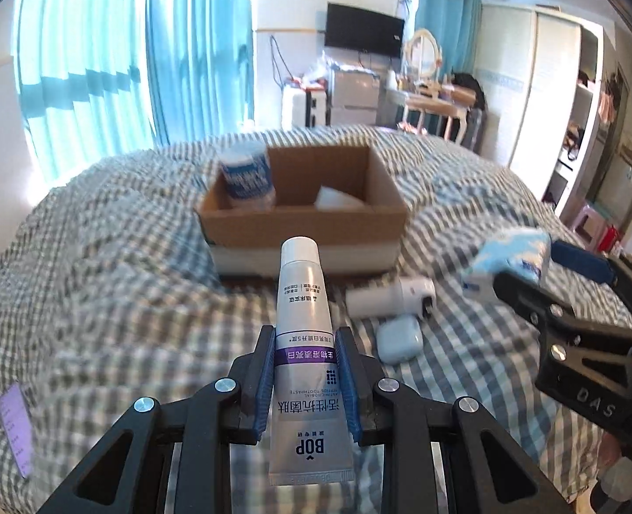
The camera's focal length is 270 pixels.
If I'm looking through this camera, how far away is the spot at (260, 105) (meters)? Roughly 2.04 metres.
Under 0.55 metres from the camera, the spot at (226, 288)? Yes.
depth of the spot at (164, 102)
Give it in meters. Roughly 1.76 metres.
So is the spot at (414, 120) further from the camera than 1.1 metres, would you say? Yes.
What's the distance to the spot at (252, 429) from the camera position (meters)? Roughly 0.06 metres.
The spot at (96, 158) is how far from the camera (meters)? Roughly 0.98 metres.
